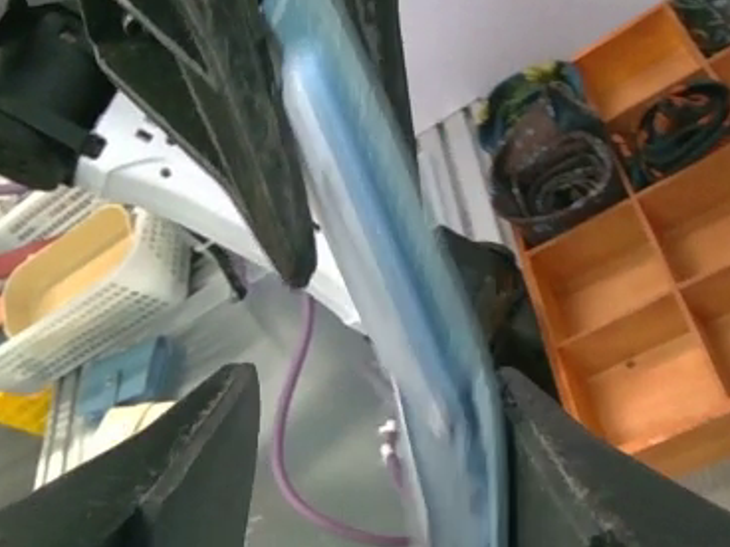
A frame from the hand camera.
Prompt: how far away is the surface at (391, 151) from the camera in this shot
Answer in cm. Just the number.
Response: 12

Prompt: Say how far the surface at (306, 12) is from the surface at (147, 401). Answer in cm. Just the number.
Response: 75

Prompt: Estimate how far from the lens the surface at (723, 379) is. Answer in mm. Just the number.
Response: 484

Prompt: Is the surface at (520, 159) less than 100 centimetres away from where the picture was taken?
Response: Yes.

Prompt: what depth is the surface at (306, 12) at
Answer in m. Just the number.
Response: 0.13

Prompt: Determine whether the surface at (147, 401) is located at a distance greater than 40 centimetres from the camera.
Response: Yes.

